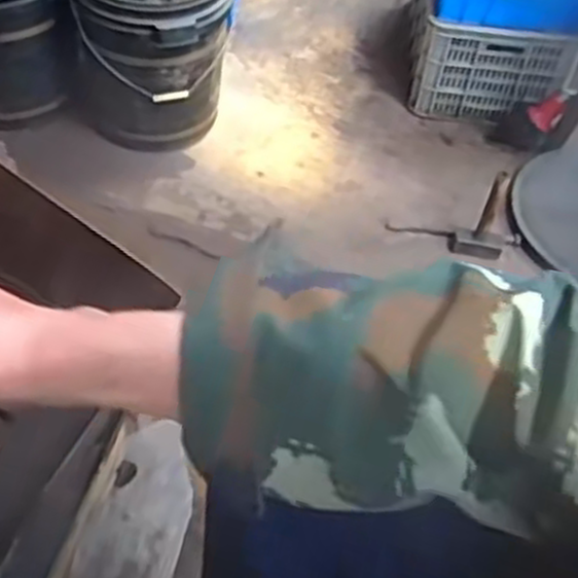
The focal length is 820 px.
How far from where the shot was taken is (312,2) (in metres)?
2.483

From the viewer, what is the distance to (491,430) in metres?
0.374

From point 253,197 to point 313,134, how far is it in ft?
1.022

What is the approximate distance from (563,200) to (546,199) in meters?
0.047

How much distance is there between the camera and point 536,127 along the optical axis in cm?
204.2

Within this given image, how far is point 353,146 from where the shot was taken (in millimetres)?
2030

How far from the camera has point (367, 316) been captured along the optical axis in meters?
0.385

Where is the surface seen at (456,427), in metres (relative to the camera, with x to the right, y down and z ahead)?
(0.071, 0.058, 0.373)

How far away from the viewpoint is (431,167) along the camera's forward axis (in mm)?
2000

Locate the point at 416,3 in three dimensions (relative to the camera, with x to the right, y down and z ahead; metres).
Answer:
(0.364, -0.819, 2.307)

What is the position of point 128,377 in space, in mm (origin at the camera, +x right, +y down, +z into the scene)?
(-73, 39, 373)

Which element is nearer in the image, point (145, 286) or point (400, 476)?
point (400, 476)

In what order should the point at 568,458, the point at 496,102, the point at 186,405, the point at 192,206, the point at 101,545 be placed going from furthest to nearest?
the point at 496,102, the point at 192,206, the point at 101,545, the point at 186,405, the point at 568,458

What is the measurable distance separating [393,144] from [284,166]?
29.7 centimetres

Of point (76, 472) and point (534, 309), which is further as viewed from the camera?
point (76, 472)

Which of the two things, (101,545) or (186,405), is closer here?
(186,405)

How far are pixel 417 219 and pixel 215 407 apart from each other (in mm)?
1552

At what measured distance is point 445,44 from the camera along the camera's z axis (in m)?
1.939

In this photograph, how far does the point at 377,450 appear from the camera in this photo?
37.6 cm

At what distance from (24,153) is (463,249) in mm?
1032

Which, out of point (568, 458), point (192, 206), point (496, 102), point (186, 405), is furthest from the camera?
point (496, 102)

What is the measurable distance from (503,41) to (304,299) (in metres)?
1.705

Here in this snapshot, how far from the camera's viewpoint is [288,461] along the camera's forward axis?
37.5 centimetres
